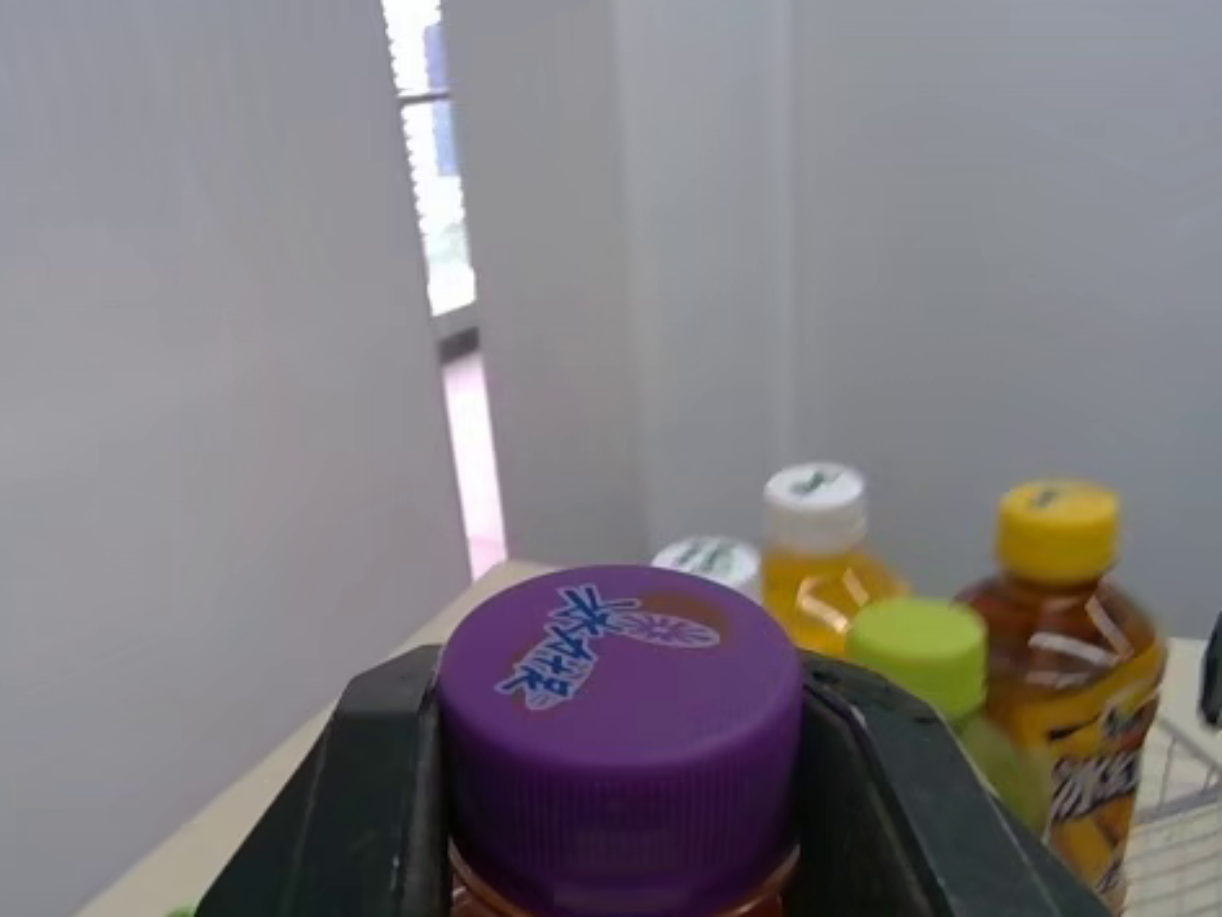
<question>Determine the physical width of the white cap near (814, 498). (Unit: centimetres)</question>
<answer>A grasp on the white cap near (814, 498) requires a jaw opening of about 2.7 centimetres.</answer>
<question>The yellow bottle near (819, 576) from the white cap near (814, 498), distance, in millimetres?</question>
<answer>As the crow flies, the yellow bottle near (819, 576) to the white cap near (814, 498) is 23 millimetres.</answer>
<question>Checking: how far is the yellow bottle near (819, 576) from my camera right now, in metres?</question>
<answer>Measured from the camera, the yellow bottle near (819, 576) is 0.296 metres away.</answer>
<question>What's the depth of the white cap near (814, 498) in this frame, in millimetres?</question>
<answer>In this image, the depth of the white cap near (814, 498) is roughly 293 millimetres.</answer>
